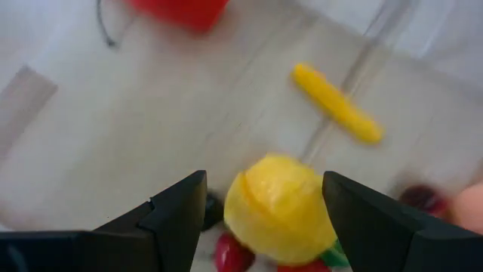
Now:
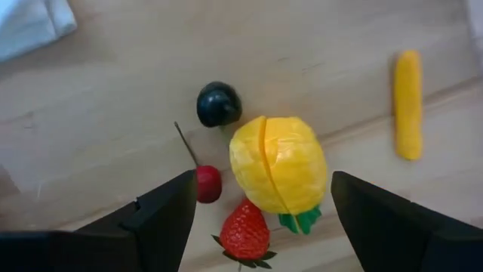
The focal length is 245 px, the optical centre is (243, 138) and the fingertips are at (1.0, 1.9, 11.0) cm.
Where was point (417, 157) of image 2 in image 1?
[381, 135]
